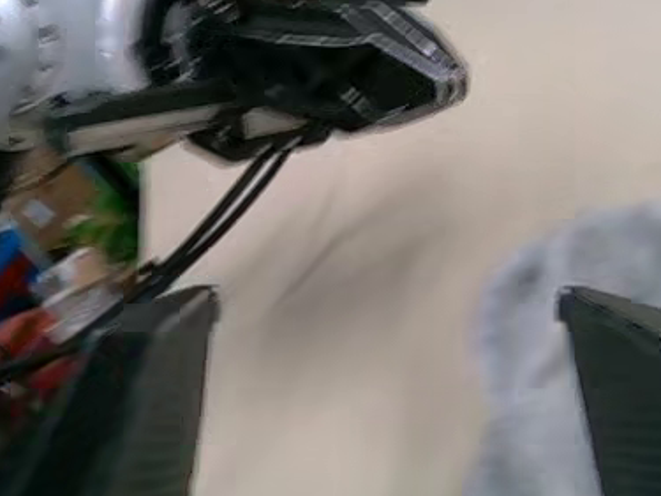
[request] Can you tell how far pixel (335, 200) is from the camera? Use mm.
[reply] 390 mm
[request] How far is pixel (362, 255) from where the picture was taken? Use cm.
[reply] 33.3 cm
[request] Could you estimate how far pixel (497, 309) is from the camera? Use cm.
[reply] 24.2 cm
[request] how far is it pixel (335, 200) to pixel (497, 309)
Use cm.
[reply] 16.5 cm
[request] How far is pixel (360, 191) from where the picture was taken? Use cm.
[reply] 38.3 cm
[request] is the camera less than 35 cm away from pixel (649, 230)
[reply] yes
